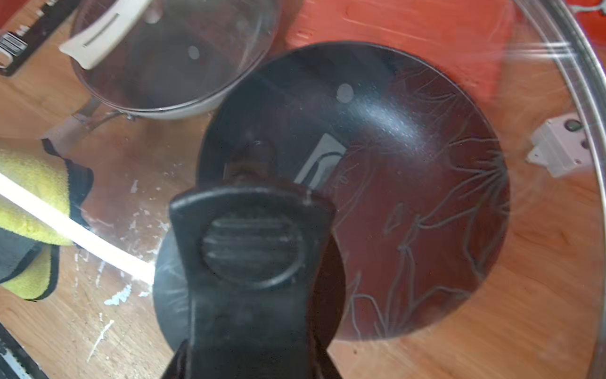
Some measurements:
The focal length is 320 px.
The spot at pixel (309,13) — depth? Roughly 45.2cm from the viewpoint.
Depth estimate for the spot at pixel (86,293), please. 37.4cm from the camera.
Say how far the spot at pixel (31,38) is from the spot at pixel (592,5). Around 88.9cm.
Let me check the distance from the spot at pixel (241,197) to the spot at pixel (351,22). 44.1cm or so.
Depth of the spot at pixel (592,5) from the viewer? Roughly 48.0cm.
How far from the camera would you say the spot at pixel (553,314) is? 37.9cm from the camera.
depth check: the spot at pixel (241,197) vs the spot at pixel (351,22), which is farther The more distant is the spot at pixel (351,22).
